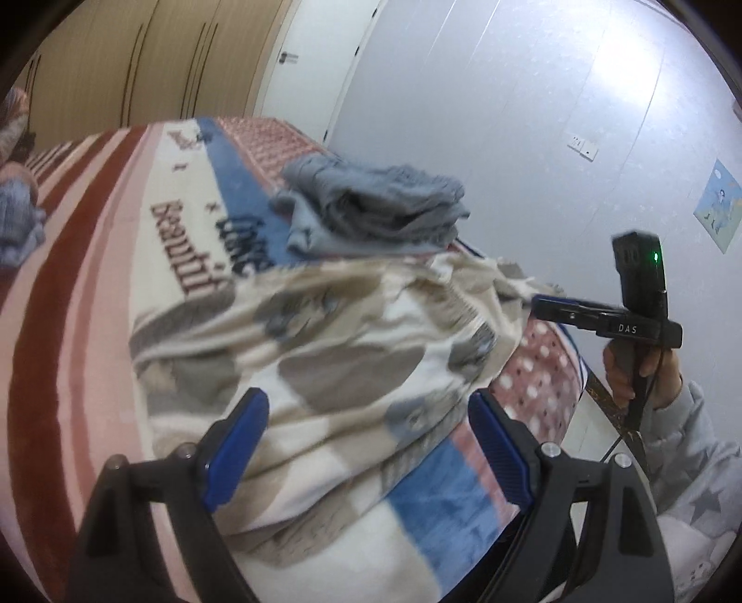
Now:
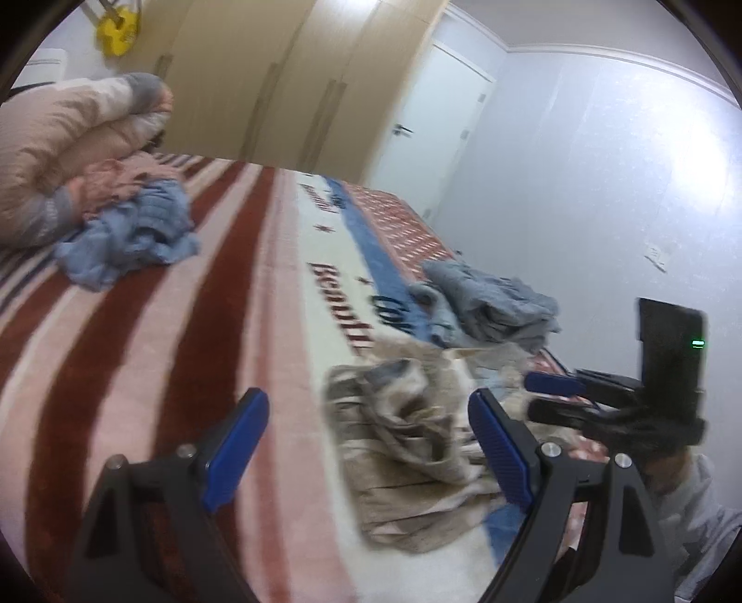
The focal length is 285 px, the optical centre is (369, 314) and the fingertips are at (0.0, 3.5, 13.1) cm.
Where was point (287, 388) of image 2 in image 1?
[102, 359]
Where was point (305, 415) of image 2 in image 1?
[118, 389]
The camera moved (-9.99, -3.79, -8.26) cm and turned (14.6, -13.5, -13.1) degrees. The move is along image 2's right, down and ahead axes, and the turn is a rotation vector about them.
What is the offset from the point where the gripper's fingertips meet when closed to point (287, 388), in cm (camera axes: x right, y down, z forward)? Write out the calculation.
Same point in image 1: (102, 359)
Lens distortion: too large to triangulate
Depth ≈ 26.8 cm
Right of the camera ≈ -8.1 cm
Down from the camera ≈ 7.3 cm
Offset = (right, down, depth) - fingertips = (-8.1, 7.3, 26.8) - (0.0, 3.5, 13.1) = (-8.1, 3.8, 13.7) cm
If I closed now, would that point be between the fingertips? no
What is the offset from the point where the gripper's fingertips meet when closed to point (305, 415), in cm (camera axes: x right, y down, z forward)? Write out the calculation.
Same point in image 1: (118, 389)
Lens distortion: too large to triangulate
Depth ≈ 25.2 cm
Right of the camera ≈ -6.0 cm
Down from the camera ≈ 9.5 cm
Offset = (right, down, depth) - fingertips = (-6.0, 9.5, 25.2) - (0.0, 3.5, 13.1) = (-6.0, 6.0, 12.1) cm
If I closed now, would that point be between the fingertips? no
